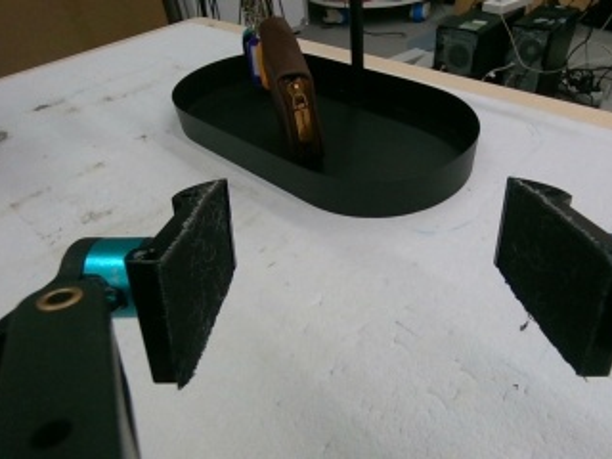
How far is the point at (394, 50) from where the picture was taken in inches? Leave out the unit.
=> 90.8
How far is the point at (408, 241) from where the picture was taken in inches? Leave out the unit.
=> 10.1
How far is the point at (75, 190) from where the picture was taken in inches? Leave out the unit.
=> 13.4
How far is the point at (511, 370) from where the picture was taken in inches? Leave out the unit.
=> 7.3
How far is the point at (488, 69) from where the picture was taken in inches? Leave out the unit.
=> 59.5
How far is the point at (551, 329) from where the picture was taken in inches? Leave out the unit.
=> 3.3
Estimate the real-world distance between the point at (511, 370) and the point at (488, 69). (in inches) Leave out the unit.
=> 62.8
